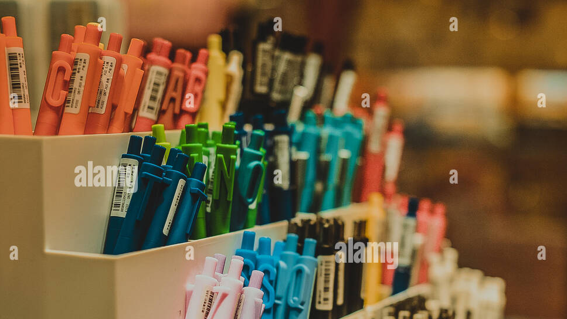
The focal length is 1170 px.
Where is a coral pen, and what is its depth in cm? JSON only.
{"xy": [16, 78], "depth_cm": 71.7}
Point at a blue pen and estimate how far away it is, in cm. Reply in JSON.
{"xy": [123, 192], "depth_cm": 72.6}
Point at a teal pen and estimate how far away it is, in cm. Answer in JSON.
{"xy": [283, 284], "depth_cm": 79.0}
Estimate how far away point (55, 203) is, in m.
0.702
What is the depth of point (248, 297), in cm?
74.4
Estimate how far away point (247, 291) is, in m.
0.743
